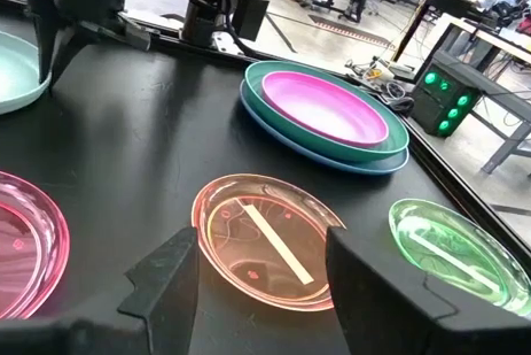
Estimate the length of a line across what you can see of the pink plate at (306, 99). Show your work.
Actual size: about 19.2 cm
Edges: (263, 80), (386, 136)
Apparent size = sqrt((386 - 263)^2 + (136 - 80)^2) = 135 px
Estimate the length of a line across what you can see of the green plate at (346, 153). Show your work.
Actual size: about 23.7 cm
Edges: (246, 80), (404, 148)
Apparent size = sqrt((404 - 246)^2 + (148 - 80)^2) = 172 px
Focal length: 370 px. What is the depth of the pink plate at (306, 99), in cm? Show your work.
Distance = focal length * actual size / apparent size = 370 * 19.2 / 135 = 52.6 cm
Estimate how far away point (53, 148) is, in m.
0.344
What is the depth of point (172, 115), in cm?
45.3
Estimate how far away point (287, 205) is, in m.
0.377
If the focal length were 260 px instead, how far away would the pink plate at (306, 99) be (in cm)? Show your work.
Distance = focal length * actual size / apparent size = 260 * 19.2 / 135 = 37.0 cm
